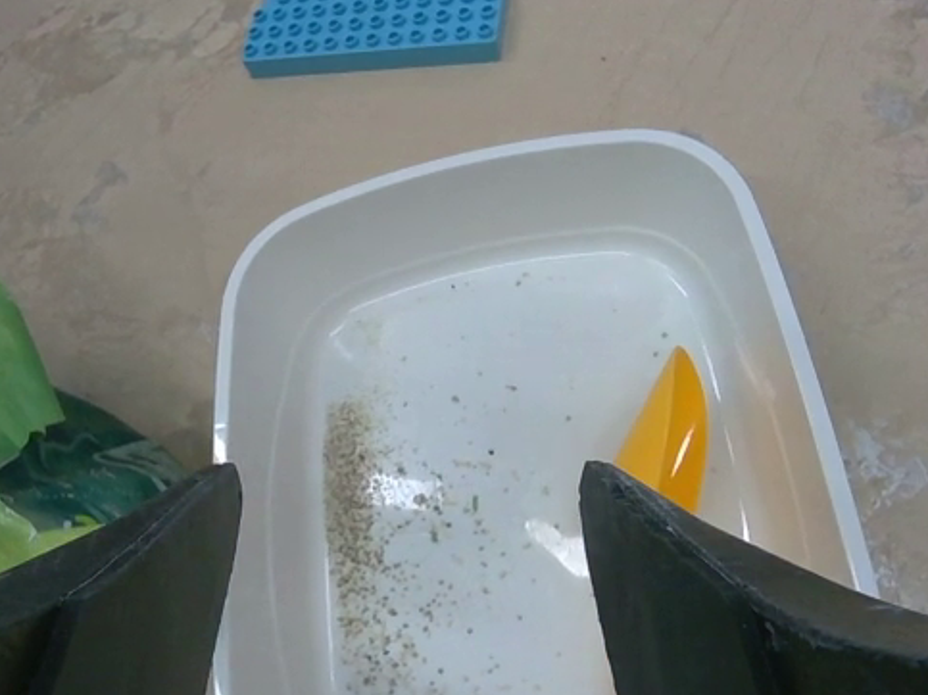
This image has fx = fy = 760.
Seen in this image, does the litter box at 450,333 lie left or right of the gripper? Right.
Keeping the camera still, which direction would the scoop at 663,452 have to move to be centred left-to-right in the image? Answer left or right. Left.
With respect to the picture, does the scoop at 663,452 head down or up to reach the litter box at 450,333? Up.
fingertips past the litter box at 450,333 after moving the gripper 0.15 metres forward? No.
